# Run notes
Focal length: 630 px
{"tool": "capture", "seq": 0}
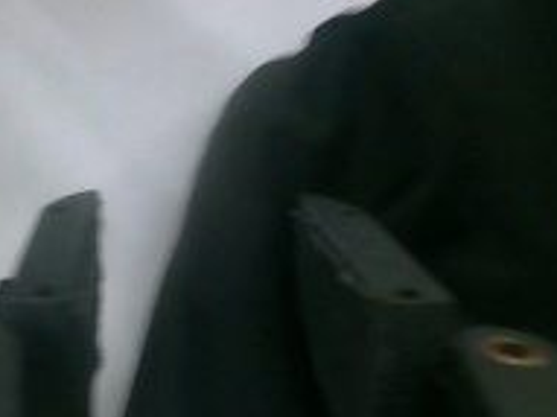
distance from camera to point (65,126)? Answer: 0.143 metres
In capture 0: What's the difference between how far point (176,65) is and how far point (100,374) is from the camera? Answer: 0.059 metres
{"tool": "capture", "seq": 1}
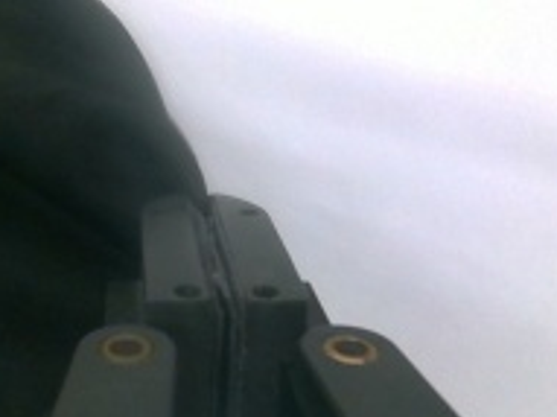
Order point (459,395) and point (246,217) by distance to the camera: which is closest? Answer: point (246,217)
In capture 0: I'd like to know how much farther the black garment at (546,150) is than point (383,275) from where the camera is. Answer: 0.052 metres
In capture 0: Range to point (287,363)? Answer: 0.098 metres
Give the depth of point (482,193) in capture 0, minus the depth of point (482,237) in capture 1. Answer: -0.039 metres
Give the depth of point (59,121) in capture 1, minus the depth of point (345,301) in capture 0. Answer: 0.070 metres
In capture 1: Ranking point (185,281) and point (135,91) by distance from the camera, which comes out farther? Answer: point (135,91)
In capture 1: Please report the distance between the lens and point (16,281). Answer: 0.149 metres
